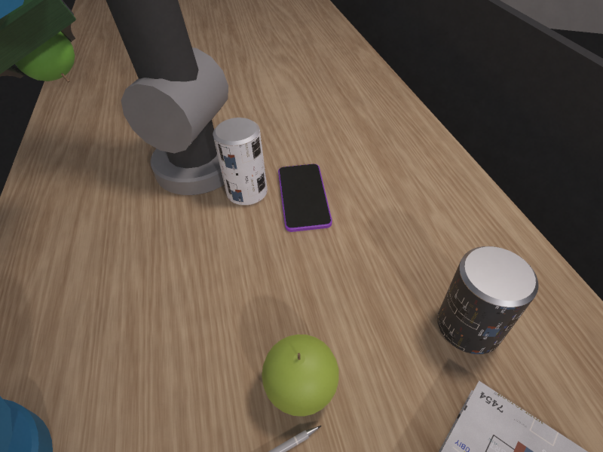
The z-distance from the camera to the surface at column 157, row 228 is 60cm.
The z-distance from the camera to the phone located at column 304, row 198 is 62cm.
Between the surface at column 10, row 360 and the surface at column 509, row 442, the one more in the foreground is the surface at column 509, row 442.
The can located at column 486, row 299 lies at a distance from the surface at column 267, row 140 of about 50cm.
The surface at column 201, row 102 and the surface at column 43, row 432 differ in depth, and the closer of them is the surface at column 43, row 432.
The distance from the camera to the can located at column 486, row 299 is 37cm.
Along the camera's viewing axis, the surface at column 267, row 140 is 74cm out.
